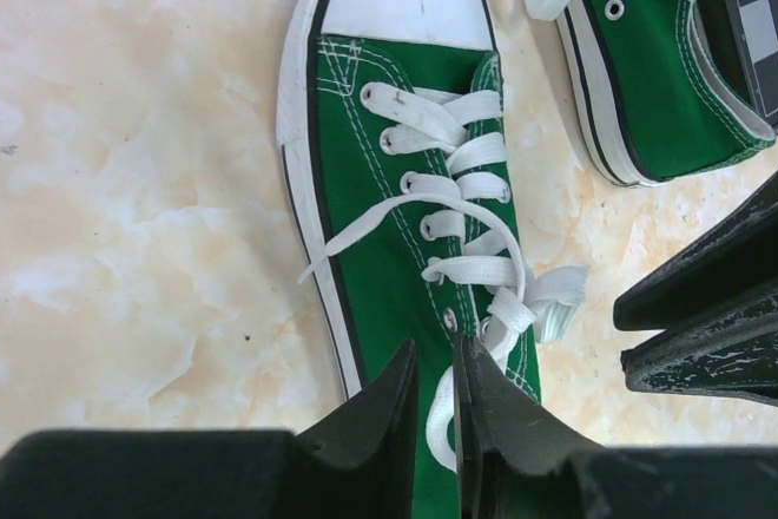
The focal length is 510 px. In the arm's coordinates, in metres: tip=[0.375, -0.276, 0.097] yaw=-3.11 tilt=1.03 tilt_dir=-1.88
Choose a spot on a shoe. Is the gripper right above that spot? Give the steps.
Shoe: pixel (390, 97)
Going straight down, the gripper lands at: (354, 340)
Error right in the picture ≈ -0.008 m, ignoring height (the point only appears right of the landing spot because of the viewpoint)
Error up in the picture ≈ 0.082 m
Picture right, in the arm's axes = (cos(yaw), sin(yaw)) = (cos(-3.11), sin(-3.11)) = (-1.000, -0.032)
Picture up, in the arm's axes = (-sin(yaw), cos(yaw)) = (0.032, -1.000)
Move = error right × picture right + error up × picture up = -0.008 × (-1.000, -0.032) + 0.082 × (0.032, -1.000) = (0.011, -0.082) m
New position = tip + move = (0.375, -0.276) + (0.011, -0.082) = (0.386, -0.358) m
Distance to move = √(0.011² + (-0.082)²) = 0.083 m
Lined up (within 0.02 m)? 0.083 ≥ 0.02, so no
